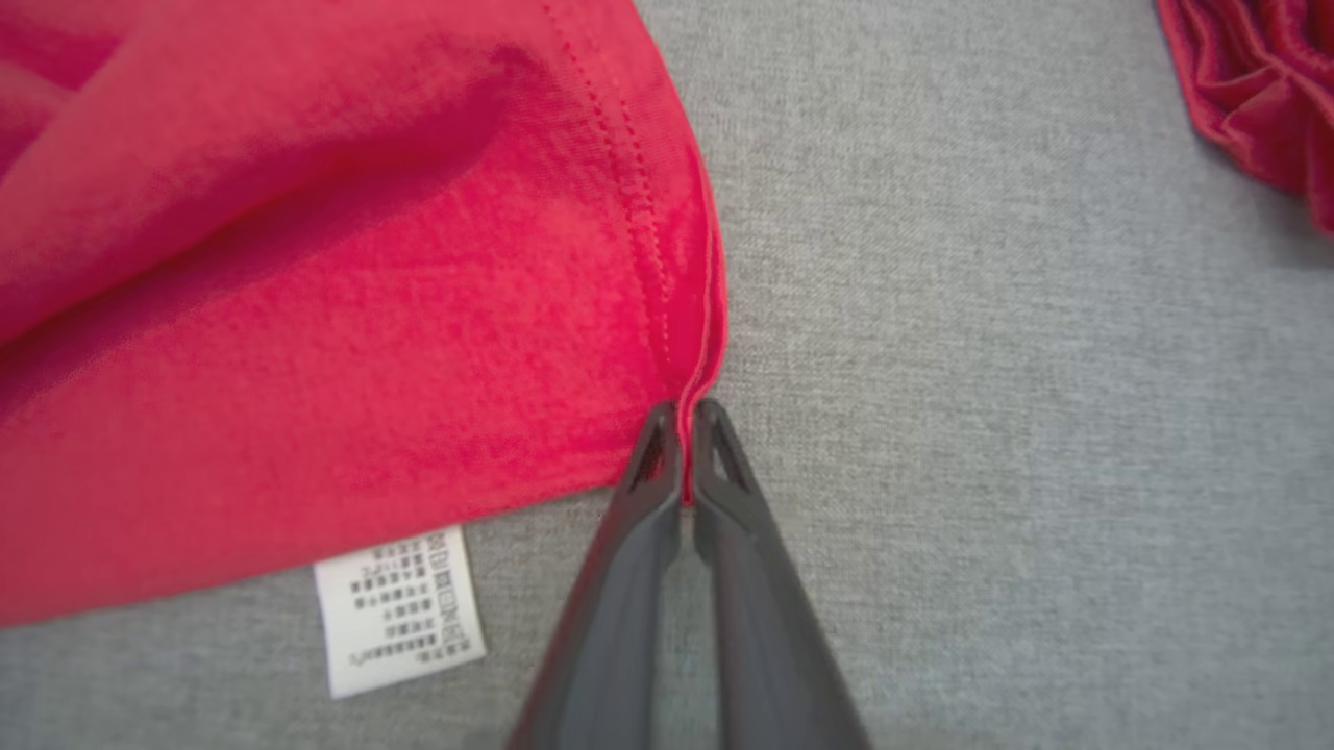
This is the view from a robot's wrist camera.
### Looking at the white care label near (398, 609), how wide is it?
2.7 centimeters.

